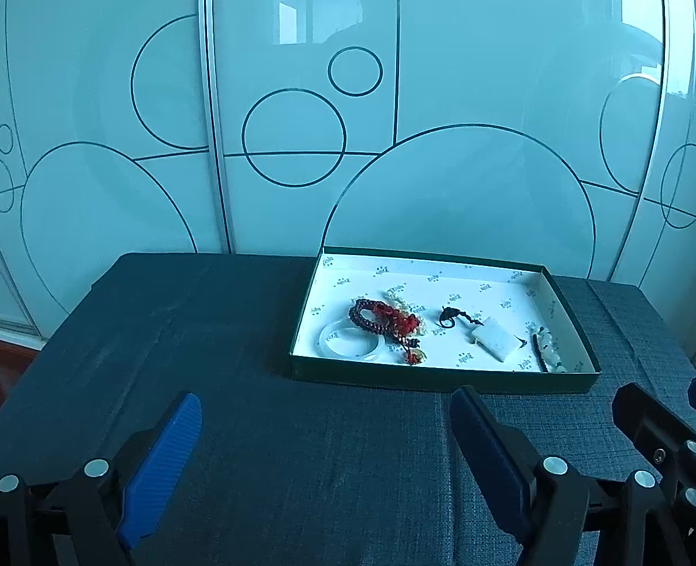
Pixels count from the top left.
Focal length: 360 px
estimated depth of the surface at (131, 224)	55.6 cm
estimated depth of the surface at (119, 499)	5.6 cm
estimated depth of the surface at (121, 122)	44.9 cm
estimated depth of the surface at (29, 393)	27.6 cm
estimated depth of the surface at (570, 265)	55.7 cm
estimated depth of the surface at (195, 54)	39.6 cm
